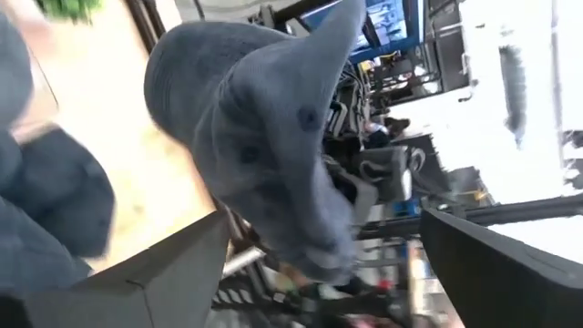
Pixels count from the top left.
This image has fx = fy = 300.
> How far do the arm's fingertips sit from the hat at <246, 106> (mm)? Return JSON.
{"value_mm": 70}
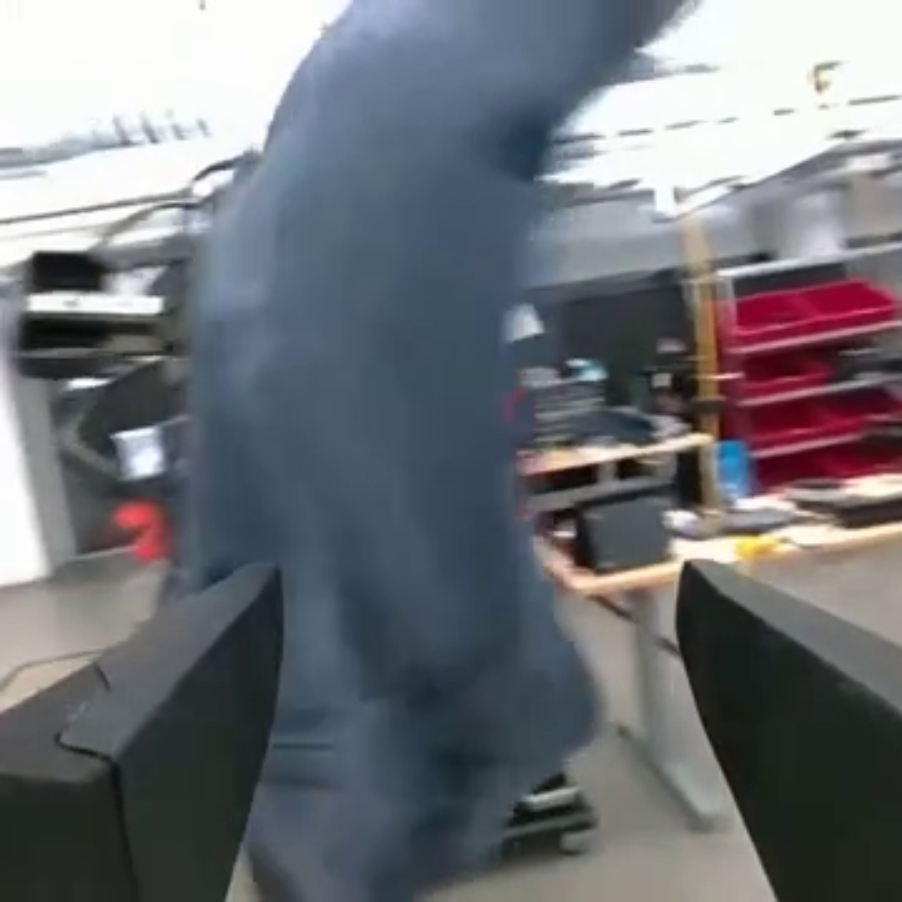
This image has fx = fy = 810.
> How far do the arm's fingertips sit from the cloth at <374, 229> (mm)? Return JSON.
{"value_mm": 56}
